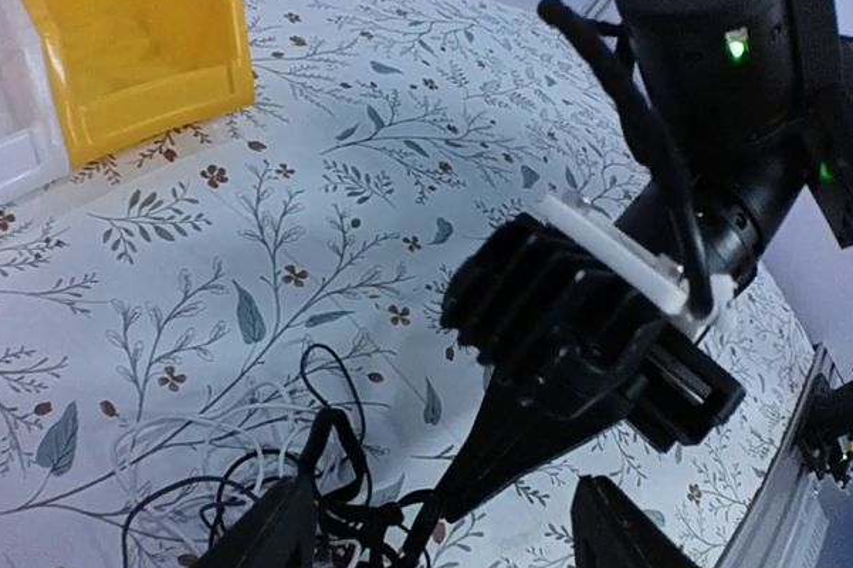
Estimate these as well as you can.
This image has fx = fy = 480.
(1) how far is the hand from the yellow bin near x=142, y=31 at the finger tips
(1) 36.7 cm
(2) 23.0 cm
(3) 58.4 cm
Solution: (1) 36.7 cm
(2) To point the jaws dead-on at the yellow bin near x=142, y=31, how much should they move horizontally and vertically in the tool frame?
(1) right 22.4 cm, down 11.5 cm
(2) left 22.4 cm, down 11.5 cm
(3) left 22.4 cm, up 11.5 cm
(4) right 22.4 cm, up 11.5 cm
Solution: (3) left 22.4 cm, up 11.5 cm
